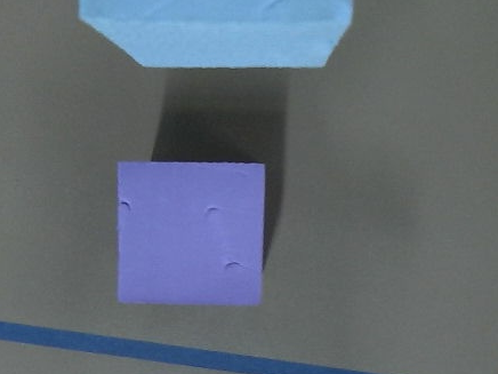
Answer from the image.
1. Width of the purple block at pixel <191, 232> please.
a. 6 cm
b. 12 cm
a
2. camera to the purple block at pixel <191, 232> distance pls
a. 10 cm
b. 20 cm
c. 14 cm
b
